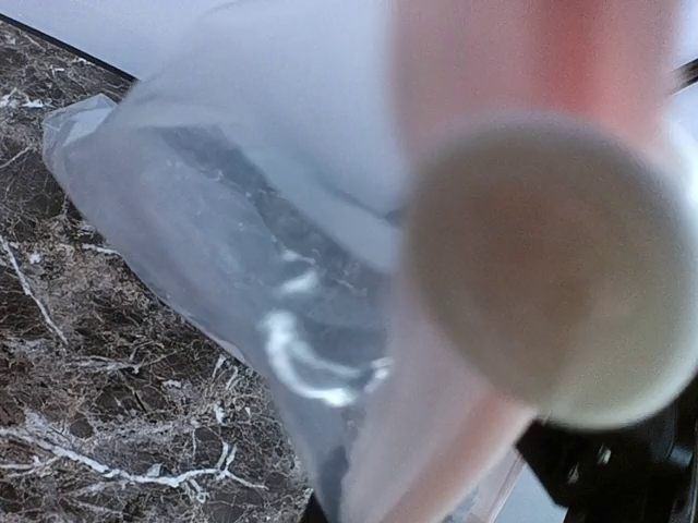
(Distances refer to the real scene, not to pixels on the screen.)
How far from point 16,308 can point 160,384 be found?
11.7cm

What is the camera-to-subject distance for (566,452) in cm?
11.0

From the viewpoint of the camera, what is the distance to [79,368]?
198 millimetres

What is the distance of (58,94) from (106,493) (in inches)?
12.66

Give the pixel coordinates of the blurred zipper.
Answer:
[435, 457]

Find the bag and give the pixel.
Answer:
[218,240]

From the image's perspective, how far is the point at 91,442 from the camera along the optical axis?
18.3cm

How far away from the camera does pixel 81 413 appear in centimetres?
18.6

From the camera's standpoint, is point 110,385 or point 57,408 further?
point 110,385

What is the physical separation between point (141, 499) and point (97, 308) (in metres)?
0.206

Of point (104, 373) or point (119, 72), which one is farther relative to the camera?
point (119, 72)

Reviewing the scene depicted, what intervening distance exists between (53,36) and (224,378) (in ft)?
1.290

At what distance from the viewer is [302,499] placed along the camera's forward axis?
29.6cm

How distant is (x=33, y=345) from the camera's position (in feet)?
0.580

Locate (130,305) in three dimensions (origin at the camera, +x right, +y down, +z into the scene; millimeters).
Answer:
(-156, 32, 249)

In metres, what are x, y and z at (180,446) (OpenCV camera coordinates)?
(-0.115, 0.133, 0.233)

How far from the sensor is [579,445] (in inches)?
3.99

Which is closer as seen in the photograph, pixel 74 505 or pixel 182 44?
pixel 74 505

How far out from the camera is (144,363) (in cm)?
24.0
